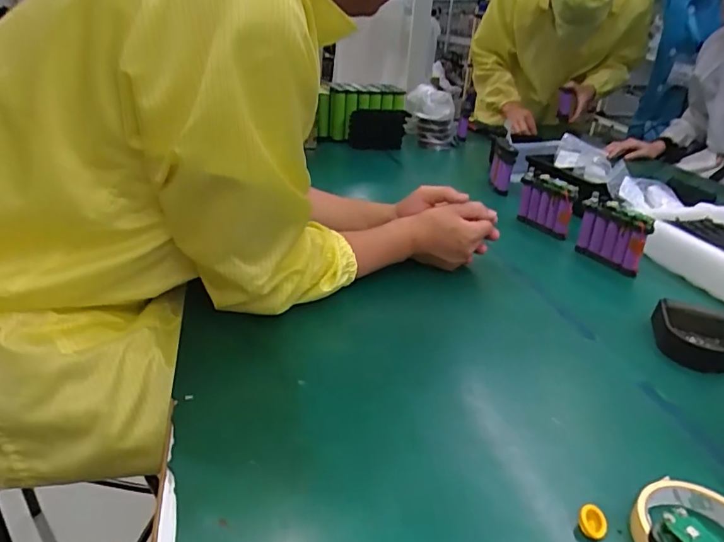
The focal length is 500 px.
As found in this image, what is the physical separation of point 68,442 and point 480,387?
406 millimetres

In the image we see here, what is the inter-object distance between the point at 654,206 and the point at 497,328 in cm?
50.9

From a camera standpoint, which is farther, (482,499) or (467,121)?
(467,121)

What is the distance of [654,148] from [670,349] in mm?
1064

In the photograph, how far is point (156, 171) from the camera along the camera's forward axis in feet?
1.454

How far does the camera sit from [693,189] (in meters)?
1.153

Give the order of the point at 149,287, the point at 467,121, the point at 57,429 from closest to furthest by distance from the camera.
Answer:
the point at 57,429, the point at 149,287, the point at 467,121

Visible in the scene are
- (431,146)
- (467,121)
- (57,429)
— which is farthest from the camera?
(467,121)

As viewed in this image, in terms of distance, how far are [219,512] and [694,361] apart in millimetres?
508

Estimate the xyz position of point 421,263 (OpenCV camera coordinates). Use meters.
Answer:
(0.086, -0.010, 0.718)

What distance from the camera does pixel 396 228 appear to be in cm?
68.7

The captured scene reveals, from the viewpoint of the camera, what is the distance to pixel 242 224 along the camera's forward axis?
489mm

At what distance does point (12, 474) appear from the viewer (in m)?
0.497

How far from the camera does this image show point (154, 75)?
1.636 ft

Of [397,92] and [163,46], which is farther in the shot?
[397,92]

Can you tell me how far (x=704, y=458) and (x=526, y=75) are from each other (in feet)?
5.188

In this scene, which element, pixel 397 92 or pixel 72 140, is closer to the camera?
pixel 72 140

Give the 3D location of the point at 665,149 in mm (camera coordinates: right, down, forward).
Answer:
(871, -351, 1433)

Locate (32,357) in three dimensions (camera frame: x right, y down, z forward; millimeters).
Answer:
(-308, 81, 467)

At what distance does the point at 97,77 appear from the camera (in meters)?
0.411

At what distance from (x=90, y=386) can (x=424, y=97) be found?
3.817ft

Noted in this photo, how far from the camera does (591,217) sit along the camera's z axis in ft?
2.618

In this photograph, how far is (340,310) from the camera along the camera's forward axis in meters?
0.623
